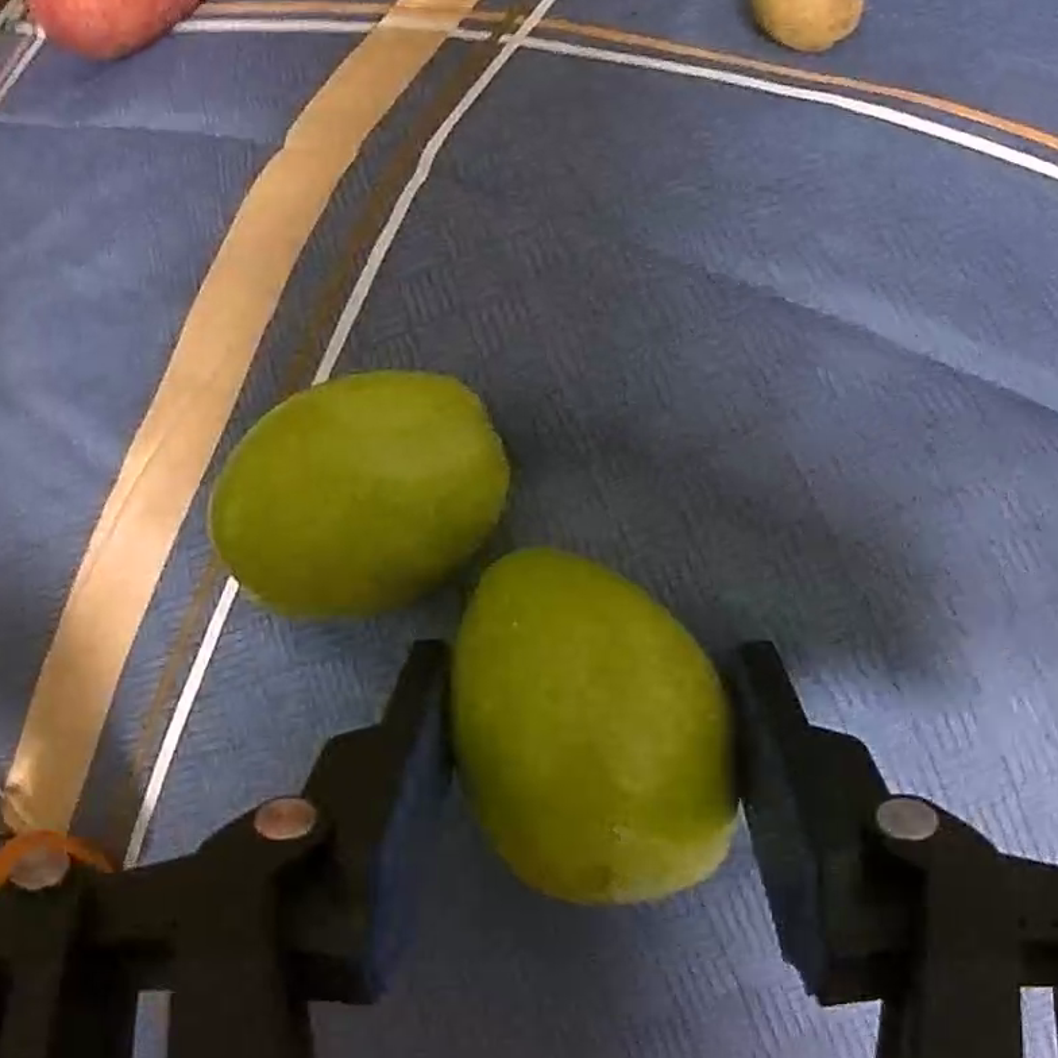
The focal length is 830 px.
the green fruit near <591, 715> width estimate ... 3.7 centimetres
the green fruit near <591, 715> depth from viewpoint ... 10.0 centimetres
